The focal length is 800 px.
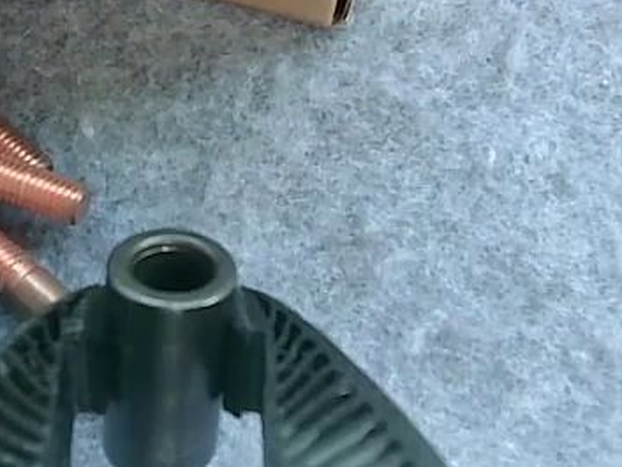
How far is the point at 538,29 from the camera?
0.19m

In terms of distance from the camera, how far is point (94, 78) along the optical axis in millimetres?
177

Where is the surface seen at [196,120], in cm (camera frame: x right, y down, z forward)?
(-2.6, -2.5, 17.7)

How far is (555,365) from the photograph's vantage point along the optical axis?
0.17 meters

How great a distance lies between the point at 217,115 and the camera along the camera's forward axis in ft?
0.58

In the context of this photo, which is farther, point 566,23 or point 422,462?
point 566,23

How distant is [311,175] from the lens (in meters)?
0.18

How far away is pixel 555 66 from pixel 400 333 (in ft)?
0.23

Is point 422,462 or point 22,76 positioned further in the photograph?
point 22,76

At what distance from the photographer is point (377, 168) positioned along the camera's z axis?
7.01 inches

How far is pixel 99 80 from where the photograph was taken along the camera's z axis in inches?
6.96

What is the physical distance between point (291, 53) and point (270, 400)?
101 mm

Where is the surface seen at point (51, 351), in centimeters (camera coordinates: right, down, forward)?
(-3.5, 1.6, 10.8)

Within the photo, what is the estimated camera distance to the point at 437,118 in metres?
0.18

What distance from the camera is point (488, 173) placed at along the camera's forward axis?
0.592 feet

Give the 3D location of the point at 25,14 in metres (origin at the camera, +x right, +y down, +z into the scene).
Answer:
(-0.066, -0.051, 0.179)

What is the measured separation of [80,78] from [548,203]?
10.8 cm

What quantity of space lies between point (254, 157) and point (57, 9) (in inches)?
2.32

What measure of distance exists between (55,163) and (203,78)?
0.04 m

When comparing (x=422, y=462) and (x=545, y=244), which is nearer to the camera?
(x=422, y=462)

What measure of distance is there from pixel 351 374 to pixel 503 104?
0.10m
